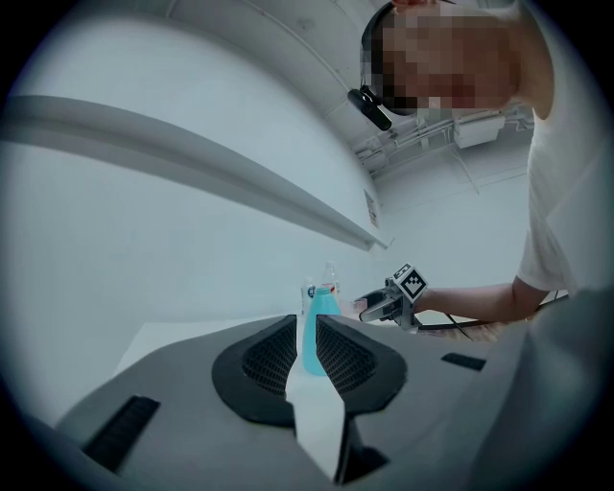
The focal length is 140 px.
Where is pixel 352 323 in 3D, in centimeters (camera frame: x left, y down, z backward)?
(-3.1, 5.5, -9.2)

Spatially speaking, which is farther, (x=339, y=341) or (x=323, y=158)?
(x=323, y=158)

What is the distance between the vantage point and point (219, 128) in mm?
516

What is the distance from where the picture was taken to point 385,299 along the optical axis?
0.322 meters

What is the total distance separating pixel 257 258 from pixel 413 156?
3.301 meters

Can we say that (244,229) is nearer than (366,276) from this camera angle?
Yes

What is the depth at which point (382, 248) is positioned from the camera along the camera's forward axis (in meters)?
2.309

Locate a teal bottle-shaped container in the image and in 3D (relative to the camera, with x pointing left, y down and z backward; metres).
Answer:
(310, 350), at (-0.003, 0.166, -0.199)

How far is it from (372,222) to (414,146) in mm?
2041

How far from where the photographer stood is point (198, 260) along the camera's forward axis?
518 mm

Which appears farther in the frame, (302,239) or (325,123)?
(325,123)

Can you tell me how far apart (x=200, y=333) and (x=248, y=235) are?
1.643 feet

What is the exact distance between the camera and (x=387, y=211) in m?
2.563

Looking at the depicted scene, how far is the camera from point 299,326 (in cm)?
46.7

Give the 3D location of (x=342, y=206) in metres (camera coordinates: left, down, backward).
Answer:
(-0.305, -0.352, -1.274)

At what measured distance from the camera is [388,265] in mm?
2368

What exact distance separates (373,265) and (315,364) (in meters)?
2.044

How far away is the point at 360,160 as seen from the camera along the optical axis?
2.408m
